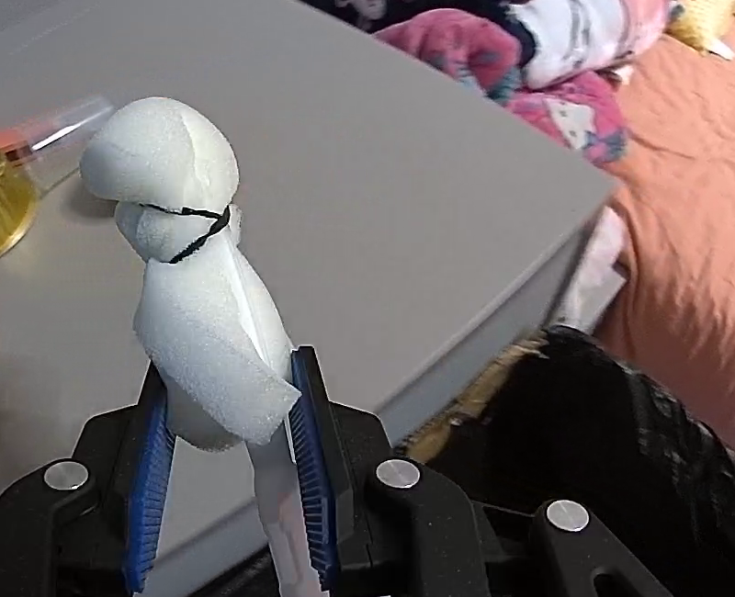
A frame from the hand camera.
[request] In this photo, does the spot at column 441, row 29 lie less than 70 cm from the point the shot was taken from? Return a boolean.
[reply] true
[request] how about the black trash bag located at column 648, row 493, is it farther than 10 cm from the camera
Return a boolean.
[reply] true
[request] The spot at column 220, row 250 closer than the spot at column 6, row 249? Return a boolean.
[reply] true
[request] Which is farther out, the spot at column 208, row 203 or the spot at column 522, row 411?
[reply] the spot at column 522, row 411
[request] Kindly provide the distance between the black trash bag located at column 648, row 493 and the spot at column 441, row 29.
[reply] approximately 38.8 cm
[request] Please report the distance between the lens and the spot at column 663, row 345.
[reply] approximately 66.2 cm
